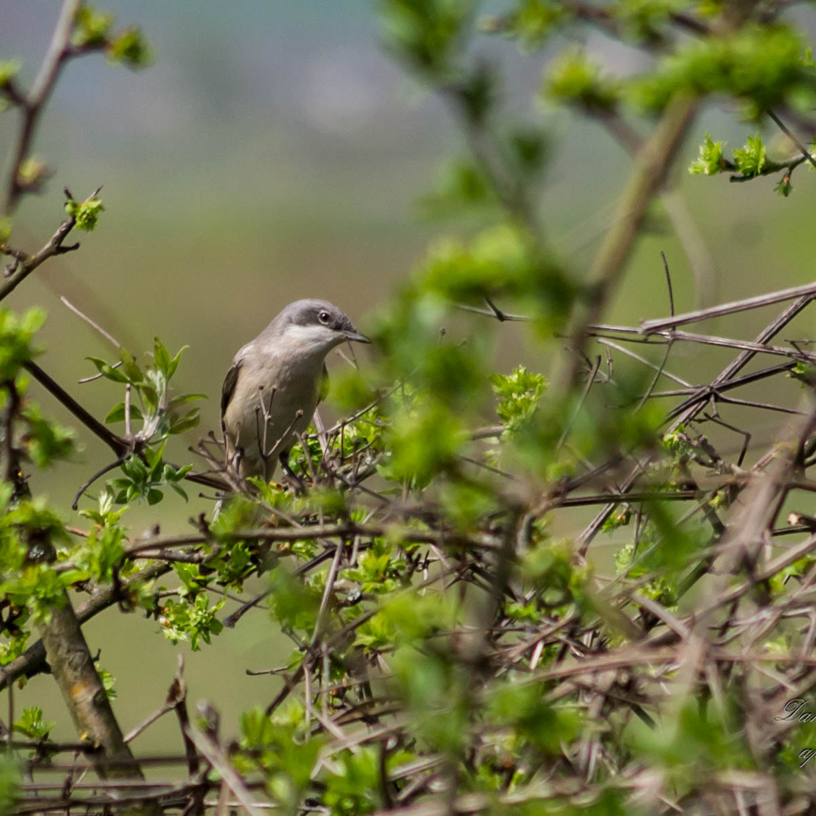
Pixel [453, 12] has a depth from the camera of 0.236 m.
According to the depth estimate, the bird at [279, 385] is 0.616 m from the camera.
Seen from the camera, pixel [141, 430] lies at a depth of 0.367 m.
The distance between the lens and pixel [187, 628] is 0.365 m.
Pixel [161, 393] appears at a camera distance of 0.365 m.
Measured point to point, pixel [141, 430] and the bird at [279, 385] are 0.251 m apart.
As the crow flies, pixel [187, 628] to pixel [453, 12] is 0.174 m.
